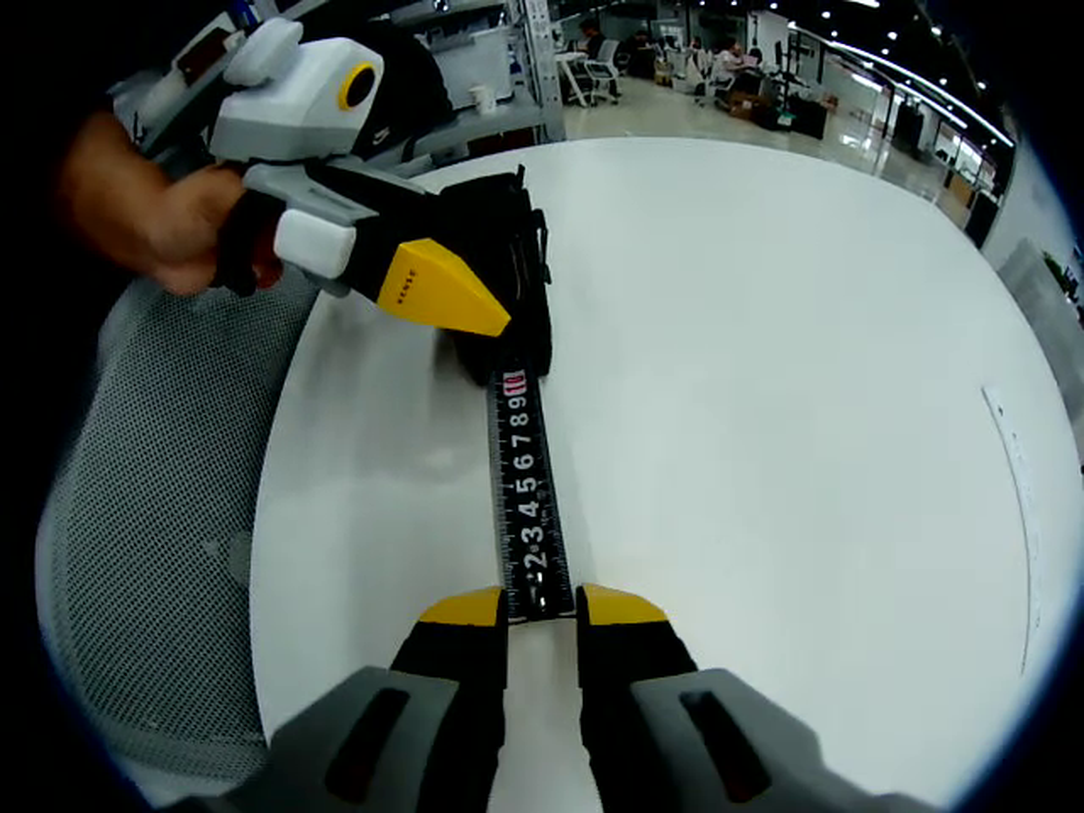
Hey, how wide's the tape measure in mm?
22

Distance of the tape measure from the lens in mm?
131

